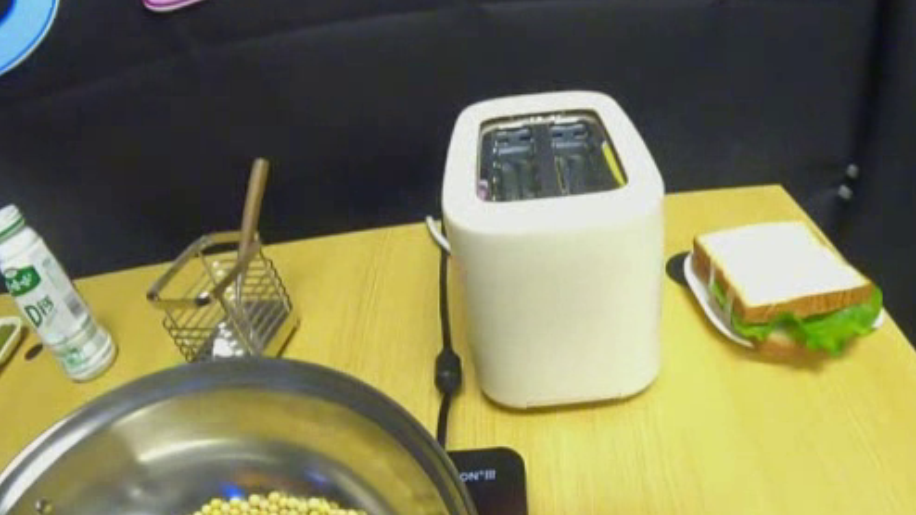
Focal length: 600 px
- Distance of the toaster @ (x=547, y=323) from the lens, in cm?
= 34.9
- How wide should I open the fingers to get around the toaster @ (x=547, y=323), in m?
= 0.116
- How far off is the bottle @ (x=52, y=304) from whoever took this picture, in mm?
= 434
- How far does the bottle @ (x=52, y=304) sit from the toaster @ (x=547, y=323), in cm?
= 47.1
